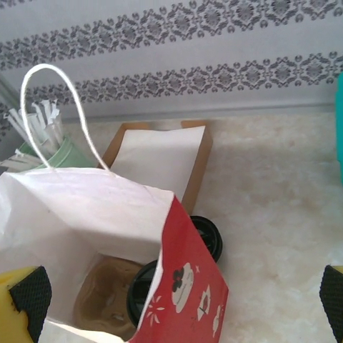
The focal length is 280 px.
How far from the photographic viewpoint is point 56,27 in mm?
629

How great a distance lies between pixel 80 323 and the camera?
0.405m

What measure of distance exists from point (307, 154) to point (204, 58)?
285 millimetres

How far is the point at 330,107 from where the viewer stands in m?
0.565

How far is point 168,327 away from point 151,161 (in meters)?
0.399

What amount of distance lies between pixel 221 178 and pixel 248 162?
0.062m

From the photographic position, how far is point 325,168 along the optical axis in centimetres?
47.7

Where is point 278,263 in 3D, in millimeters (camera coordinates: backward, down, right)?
(-410, 137, 160)

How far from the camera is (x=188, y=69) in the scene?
2.029ft

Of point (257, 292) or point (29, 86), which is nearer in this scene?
point (257, 292)

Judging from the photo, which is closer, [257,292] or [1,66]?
[257,292]

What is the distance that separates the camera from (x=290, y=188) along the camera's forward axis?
18.81 inches

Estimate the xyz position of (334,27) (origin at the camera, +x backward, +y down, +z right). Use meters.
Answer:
(-0.465, -0.246, 0.279)

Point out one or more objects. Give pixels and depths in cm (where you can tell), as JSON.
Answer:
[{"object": "takeout coffee", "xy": [143, 291]}, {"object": "brown carrier", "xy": [102, 296], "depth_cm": 44.9}]

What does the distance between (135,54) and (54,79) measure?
27.2 cm

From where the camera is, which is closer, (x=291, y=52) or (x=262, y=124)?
(x=291, y=52)

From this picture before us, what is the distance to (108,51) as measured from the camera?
0.643 meters

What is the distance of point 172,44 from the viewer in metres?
0.582
